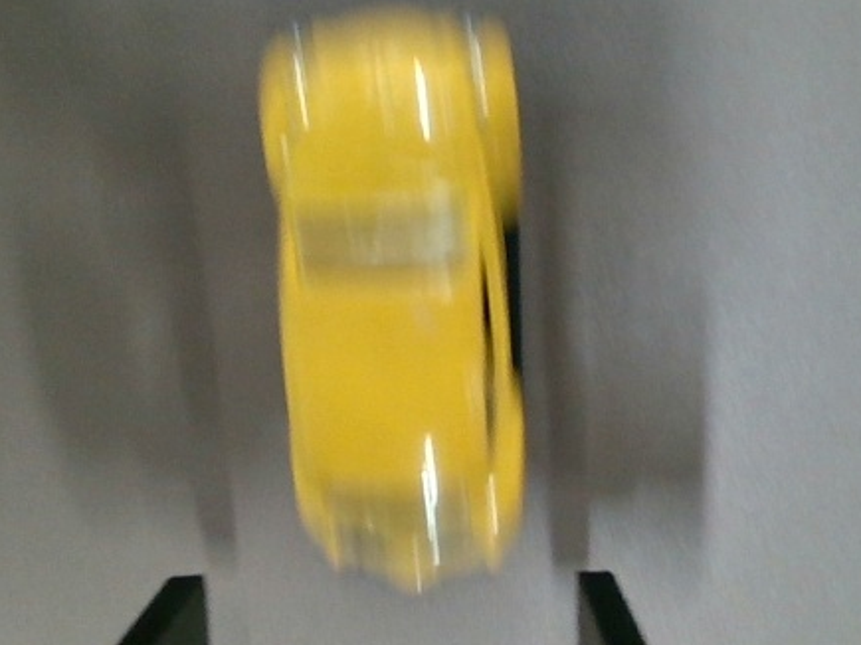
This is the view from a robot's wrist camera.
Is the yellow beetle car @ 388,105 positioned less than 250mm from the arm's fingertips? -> yep
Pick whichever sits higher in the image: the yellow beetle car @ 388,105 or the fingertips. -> the yellow beetle car @ 388,105
